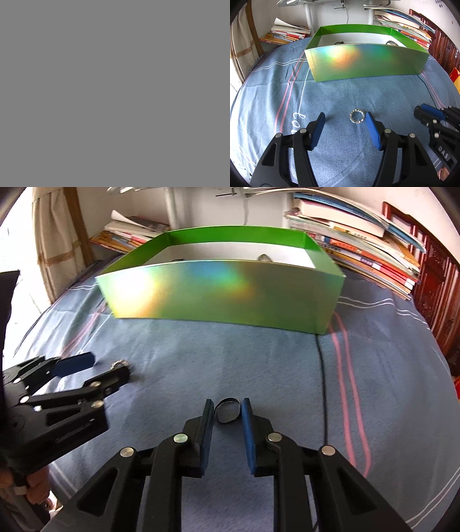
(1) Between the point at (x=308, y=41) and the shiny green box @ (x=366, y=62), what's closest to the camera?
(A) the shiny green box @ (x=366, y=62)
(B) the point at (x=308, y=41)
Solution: A
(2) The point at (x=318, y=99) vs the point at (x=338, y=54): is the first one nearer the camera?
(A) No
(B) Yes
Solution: A
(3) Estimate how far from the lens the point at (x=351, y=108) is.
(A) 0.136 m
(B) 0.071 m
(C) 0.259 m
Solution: A
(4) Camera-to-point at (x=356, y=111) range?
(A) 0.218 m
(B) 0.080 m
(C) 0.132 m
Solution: C
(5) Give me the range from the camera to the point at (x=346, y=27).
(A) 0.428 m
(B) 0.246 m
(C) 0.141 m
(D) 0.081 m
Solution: B
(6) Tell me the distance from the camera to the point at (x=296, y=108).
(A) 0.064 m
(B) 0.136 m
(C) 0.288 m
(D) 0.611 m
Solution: B
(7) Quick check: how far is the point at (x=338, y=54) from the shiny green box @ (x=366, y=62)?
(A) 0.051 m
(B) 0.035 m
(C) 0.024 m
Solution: A
